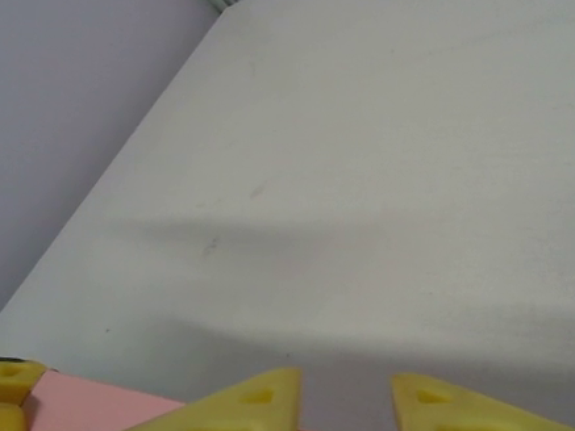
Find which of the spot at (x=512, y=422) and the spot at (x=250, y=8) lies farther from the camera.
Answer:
the spot at (x=250, y=8)
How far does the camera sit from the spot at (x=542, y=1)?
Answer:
283 millimetres
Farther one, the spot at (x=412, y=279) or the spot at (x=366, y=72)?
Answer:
the spot at (x=366, y=72)
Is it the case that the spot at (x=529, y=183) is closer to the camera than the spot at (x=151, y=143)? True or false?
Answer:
true
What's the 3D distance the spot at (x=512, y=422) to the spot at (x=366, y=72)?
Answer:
334 millimetres
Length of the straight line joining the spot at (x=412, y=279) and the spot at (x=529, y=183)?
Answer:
67 millimetres
